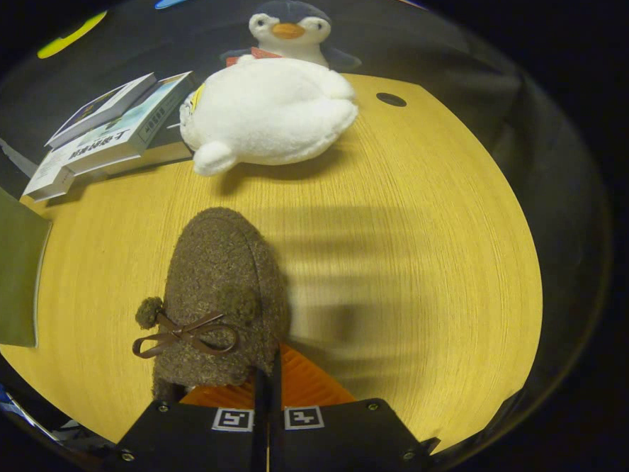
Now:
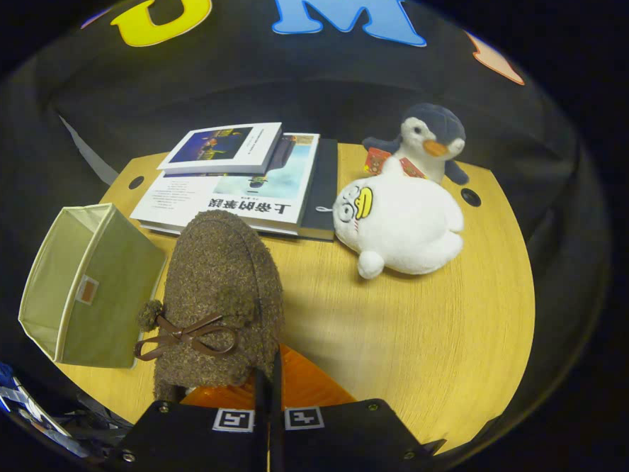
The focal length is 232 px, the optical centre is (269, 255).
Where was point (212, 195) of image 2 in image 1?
[75, 149]
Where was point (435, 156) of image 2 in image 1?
[294, 39]
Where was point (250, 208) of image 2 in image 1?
[96, 145]
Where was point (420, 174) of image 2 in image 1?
[276, 56]
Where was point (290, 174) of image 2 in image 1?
[144, 106]
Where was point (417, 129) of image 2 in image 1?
[260, 21]
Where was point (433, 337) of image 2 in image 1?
[359, 259]
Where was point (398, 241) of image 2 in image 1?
[236, 114]
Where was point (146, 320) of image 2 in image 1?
on the gripper
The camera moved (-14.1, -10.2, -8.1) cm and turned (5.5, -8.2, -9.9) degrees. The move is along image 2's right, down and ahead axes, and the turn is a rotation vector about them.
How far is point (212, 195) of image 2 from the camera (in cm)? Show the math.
Match in image 1: (75, 149)
Lens distortion: too large to triangulate
Estimated depth ≈ 37.5 cm
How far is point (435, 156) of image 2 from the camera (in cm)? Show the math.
Match in image 1: (294, 39)
Lens distortion: too large to triangulate
Estimated depth ≈ 24.3 cm
